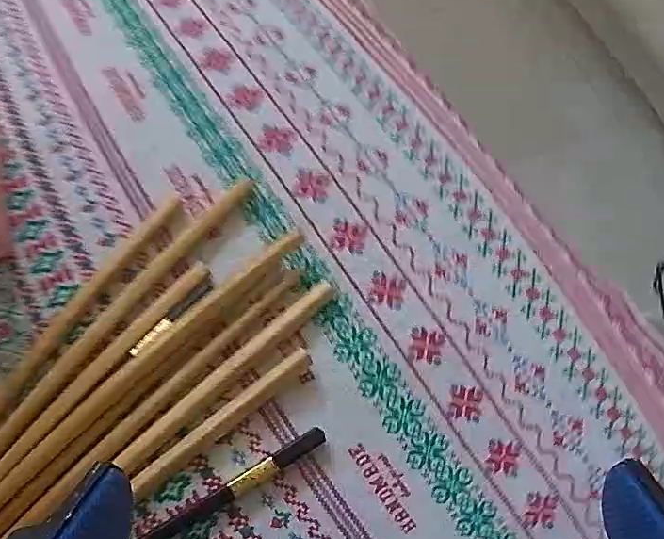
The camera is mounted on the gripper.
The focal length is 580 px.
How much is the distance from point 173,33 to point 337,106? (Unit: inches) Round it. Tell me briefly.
Point 173,33 and point 337,106 sit about 4 in from each other.
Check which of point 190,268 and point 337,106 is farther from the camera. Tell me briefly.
As for point 190,268 and point 337,106, the farther away is point 337,106.
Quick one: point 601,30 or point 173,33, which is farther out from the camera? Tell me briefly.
Depth comparison of point 173,33 and point 601,30: the farther is point 601,30.
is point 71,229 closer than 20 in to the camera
Yep.
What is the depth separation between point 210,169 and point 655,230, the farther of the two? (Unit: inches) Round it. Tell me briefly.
The difference in camera distance, point 655,230 minus point 210,169, is 14 in.
